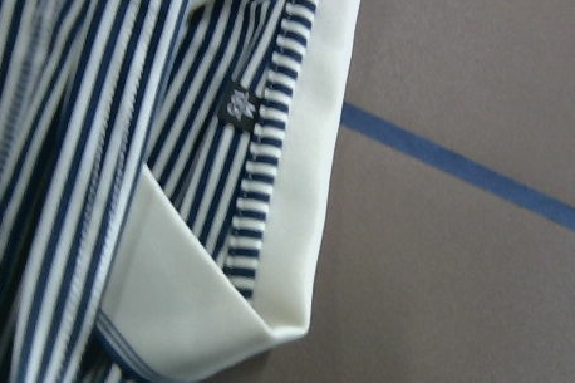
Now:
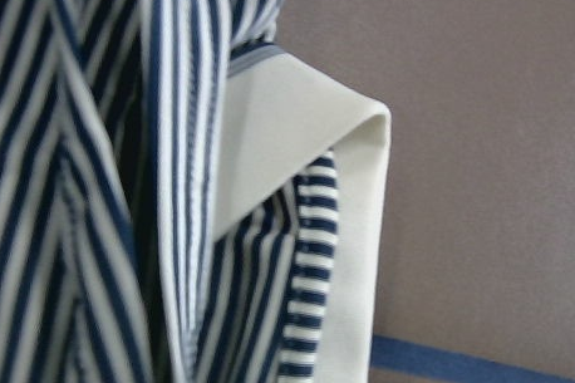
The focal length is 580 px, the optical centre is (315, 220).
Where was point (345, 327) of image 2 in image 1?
[323, 77]
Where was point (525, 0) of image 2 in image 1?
out of view
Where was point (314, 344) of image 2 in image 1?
[295, 74]
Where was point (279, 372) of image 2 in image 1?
[265, 86]
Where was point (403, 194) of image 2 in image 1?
[386, 11]
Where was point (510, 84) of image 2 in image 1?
out of view
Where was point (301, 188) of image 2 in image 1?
out of view
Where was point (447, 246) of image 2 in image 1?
[420, 56]
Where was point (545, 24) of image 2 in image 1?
out of view
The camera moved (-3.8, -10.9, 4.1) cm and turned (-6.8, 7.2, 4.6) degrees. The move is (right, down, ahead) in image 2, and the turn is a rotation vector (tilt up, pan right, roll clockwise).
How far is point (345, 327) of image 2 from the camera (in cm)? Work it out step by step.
In image 1: (323, 77)
Lens distortion: small
With the camera's turn undone = (323, 77) rotated by (6.8, -7.2, -4.6) degrees = (234, 3)
Shift in y = 3 - 327 = -324 px
Pixels from centre = 3 - 220 = -217 px
Depth = (focal length * move down - pixels from centre * move ahead) / shift = (580 * (-10.9) - (-217) * 4.1) / (-324) = (-6322 - (-889.7)) / (-324) = -5432.3 / (-324) = 16.8 cm
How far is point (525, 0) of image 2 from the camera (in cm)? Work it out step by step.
In image 1: out of view, so can't triangulate
Depth by eye ≈ 22.9 cm
